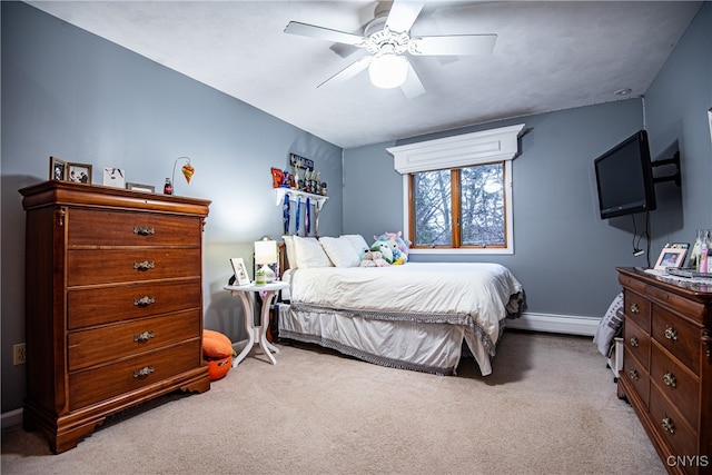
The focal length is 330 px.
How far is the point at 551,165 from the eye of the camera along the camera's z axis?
3676mm

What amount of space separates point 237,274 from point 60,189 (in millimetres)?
1375

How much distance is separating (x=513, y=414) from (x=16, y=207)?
3.09 metres

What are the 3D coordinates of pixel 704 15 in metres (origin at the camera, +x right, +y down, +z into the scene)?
(2.12, -1.35, 2.01)

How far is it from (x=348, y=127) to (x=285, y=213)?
1335 millimetres

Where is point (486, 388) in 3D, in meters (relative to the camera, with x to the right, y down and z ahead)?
(0.88, 1.02, 2.24)

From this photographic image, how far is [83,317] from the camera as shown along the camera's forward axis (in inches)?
66.7

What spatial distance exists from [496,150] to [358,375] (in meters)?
2.94

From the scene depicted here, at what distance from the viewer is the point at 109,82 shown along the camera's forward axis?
7.61 ft

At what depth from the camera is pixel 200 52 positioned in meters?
2.47

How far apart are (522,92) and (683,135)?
1.30 m

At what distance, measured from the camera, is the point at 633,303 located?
1.87 meters

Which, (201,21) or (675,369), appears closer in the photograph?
(675,369)

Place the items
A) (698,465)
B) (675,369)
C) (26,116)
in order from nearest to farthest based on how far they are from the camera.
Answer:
(698,465) → (675,369) → (26,116)

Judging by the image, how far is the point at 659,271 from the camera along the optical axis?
1723 millimetres

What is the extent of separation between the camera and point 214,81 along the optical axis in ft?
9.59

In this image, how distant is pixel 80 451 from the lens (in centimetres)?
160

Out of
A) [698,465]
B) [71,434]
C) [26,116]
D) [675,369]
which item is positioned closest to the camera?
[698,465]

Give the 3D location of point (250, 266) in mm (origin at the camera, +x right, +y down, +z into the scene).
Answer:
(-1065, 293, 3352)

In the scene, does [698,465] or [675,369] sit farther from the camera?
[675,369]

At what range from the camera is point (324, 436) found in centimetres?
170

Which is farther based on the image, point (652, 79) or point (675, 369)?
point (652, 79)

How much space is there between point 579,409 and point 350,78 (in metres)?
2.82
